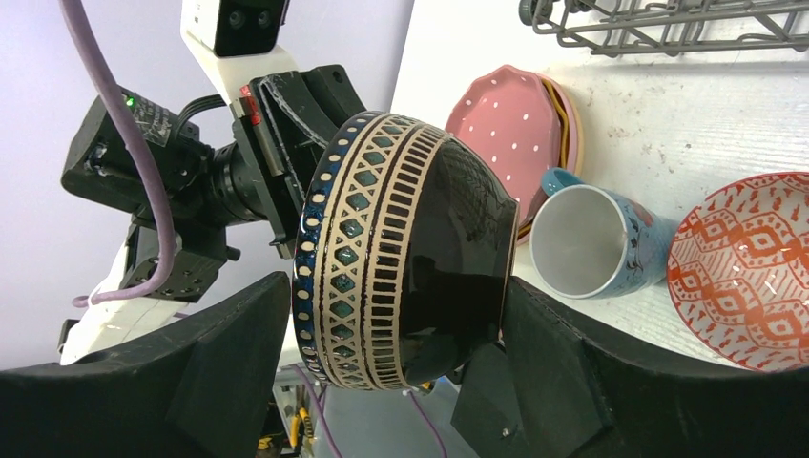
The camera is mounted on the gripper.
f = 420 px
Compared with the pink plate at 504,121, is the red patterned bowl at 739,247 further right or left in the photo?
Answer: Right.
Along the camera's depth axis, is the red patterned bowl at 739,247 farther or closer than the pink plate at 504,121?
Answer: Closer.
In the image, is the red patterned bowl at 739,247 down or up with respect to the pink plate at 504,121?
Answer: Down.
